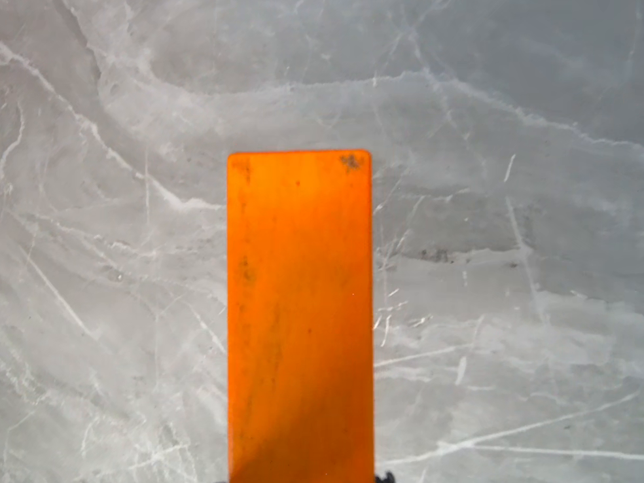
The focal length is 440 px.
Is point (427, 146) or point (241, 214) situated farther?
point (427, 146)

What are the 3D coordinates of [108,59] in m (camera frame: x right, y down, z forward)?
(-0.116, -0.092, 0.239)

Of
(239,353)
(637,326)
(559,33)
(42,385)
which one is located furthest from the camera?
(42,385)

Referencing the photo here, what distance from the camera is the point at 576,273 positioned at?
184mm

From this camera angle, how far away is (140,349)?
214 mm

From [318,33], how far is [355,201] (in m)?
0.160

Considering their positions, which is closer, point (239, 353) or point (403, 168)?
point (239, 353)

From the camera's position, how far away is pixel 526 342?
7.23 inches

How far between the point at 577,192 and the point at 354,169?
0.144 metres

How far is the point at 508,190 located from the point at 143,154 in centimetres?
17.8

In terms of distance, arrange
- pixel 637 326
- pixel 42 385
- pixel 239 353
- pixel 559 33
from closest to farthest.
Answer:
pixel 239 353 → pixel 637 326 → pixel 559 33 → pixel 42 385

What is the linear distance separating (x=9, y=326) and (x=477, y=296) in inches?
9.33

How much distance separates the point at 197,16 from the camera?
23.2 cm

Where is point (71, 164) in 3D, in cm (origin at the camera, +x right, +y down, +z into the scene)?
(-13.5, -3.8, 23.4)

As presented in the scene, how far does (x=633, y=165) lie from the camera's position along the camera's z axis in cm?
18.6

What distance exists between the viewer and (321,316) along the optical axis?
0.276 ft

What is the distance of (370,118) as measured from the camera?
208 millimetres

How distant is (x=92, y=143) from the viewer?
23.4 centimetres

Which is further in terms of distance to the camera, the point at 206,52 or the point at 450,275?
the point at 206,52

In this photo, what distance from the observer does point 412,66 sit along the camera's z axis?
208 millimetres

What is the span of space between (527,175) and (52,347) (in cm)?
24.2

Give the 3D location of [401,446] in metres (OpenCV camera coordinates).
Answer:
(0.033, 0.081, 0.186)

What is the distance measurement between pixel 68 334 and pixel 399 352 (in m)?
0.167
